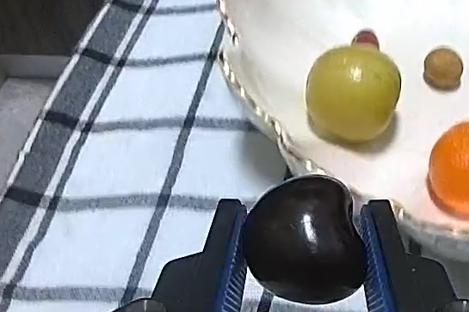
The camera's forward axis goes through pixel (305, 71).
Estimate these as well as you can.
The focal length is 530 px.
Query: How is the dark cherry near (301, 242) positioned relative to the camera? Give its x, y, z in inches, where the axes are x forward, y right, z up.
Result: (4.2, 0.0, -1.3)
